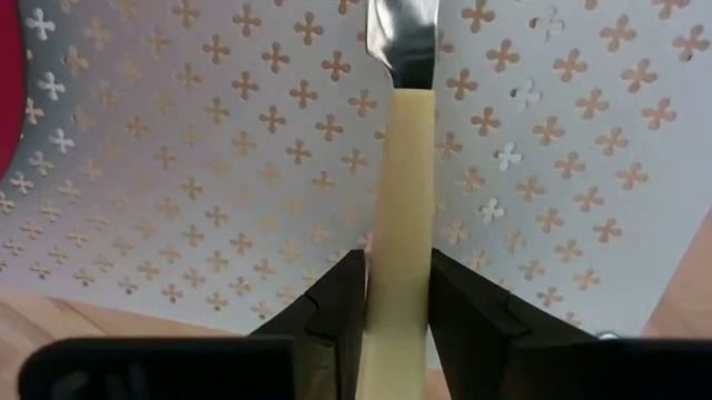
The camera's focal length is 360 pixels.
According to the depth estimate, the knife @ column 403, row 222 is 8.7 centimetres from the camera.
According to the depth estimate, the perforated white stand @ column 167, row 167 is 10.5 centimetres from the camera.
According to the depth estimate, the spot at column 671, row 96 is 8.7 centimetres from the camera.
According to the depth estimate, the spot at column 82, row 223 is 11.5 centimetres from the camera.
